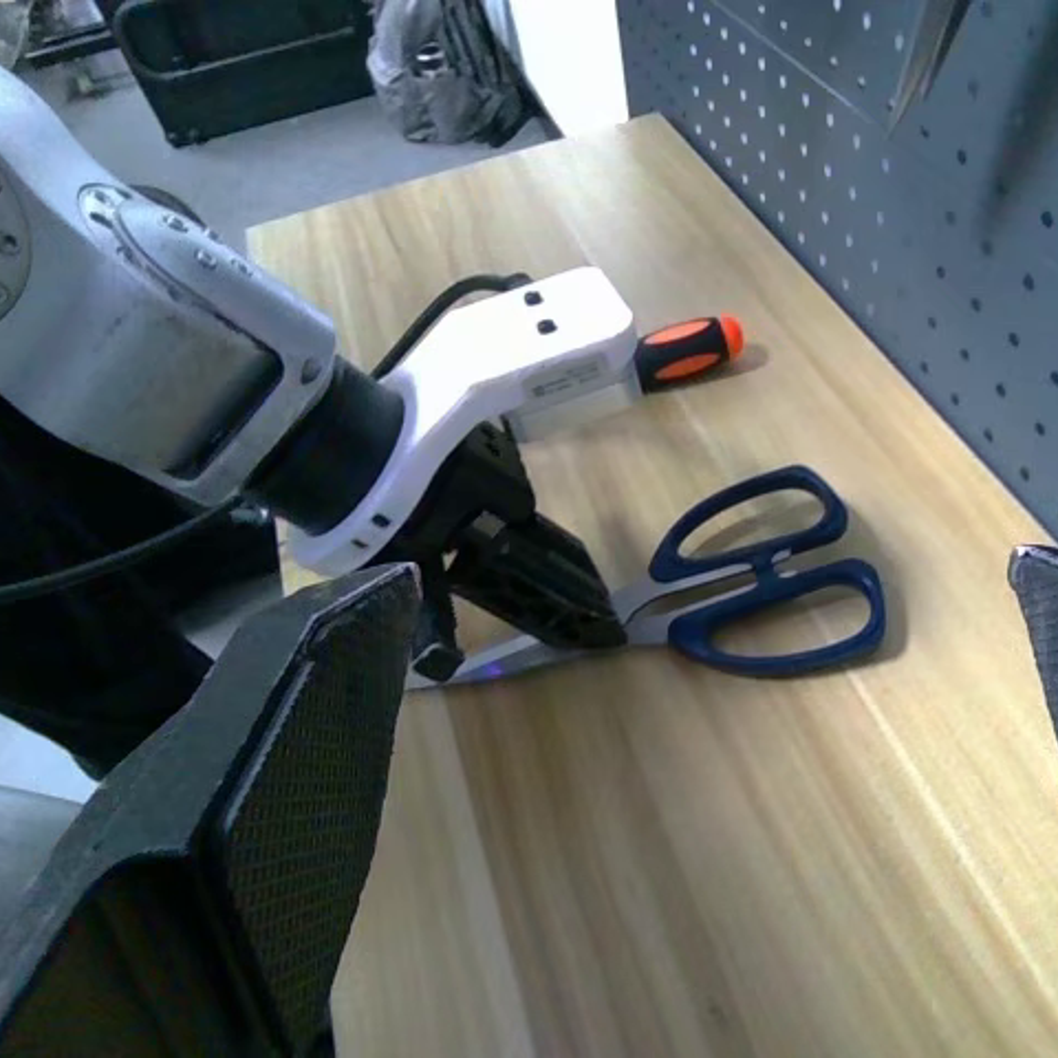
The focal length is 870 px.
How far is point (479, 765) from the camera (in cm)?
30.6
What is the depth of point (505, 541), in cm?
29.0
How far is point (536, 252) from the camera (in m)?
0.52
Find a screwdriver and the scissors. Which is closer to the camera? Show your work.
Screwdriver: pixel (677, 353), depth: about 41.8 cm
Scissors: pixel (691, 627), depth: about 32.7 cm
Compare the depths: 32.7 < 41.8
Closer to the camera: scissors
